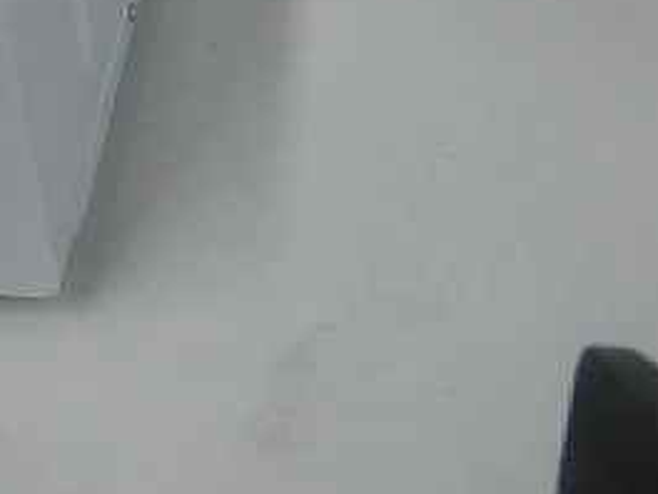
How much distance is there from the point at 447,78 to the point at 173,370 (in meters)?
0.194

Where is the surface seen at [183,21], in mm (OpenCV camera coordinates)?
(-69, -108, 586)

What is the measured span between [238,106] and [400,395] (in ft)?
0.531

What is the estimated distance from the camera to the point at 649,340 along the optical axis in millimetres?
474

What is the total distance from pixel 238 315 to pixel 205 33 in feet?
0.545

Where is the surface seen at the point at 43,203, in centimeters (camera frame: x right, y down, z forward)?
(-9.8, -1.5, 42.1)

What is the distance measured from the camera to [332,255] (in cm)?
49.6

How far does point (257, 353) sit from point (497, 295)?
3.72 inches

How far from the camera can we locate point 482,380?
460 millimetres

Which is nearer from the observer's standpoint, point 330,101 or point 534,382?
point 534,382

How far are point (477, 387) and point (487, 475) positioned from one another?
0.034 m

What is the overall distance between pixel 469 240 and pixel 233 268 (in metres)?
0.095

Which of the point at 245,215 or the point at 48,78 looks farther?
the point at 245,215

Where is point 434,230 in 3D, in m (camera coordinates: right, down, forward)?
(0.042, -0.007, 0.505)

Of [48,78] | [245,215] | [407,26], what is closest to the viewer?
[48,78]

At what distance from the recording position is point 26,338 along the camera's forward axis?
46.7 centimetres

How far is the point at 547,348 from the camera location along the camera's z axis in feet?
1.544

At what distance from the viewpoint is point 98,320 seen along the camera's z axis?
0.474 m

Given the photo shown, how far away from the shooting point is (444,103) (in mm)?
553

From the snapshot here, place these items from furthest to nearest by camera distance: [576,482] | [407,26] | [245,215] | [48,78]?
[407,26]
[245,215]
[48,78]
[576,482]

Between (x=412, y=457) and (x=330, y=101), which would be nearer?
(x=412, y=457)

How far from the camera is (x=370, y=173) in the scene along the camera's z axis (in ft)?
1.723

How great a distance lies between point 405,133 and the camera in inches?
21.27
